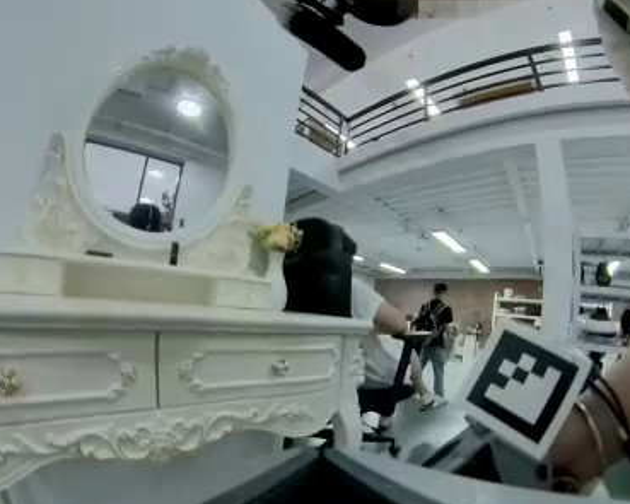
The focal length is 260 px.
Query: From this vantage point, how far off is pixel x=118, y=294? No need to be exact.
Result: 53 cm
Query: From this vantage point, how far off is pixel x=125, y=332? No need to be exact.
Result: 30 cm
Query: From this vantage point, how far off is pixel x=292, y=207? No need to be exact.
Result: 445 cm
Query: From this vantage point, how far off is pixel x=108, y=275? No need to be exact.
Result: 52 cm
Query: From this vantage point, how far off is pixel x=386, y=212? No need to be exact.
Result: 431 cm
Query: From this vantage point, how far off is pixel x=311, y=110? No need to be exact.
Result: 359 cm
